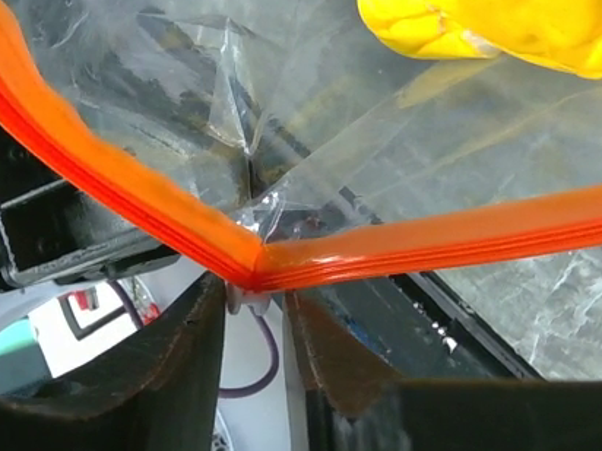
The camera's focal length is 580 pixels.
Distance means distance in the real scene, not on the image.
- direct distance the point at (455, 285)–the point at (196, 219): 194 mm
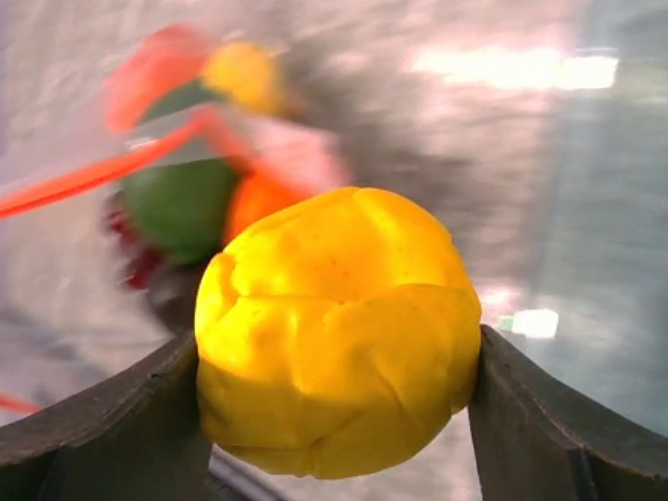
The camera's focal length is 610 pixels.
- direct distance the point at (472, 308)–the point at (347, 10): 280 mm
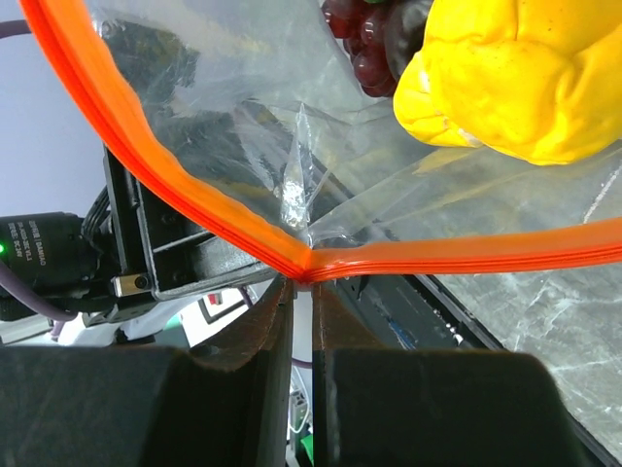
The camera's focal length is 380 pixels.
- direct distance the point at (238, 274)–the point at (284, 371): 78 mm
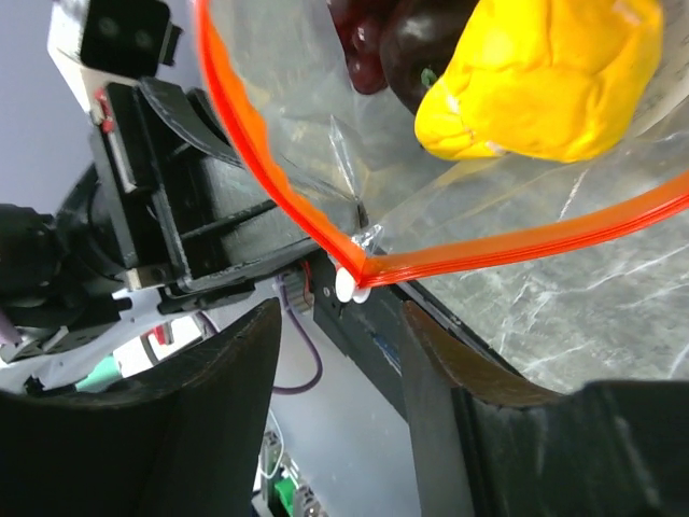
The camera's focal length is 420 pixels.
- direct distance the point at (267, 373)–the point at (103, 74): 178 mm
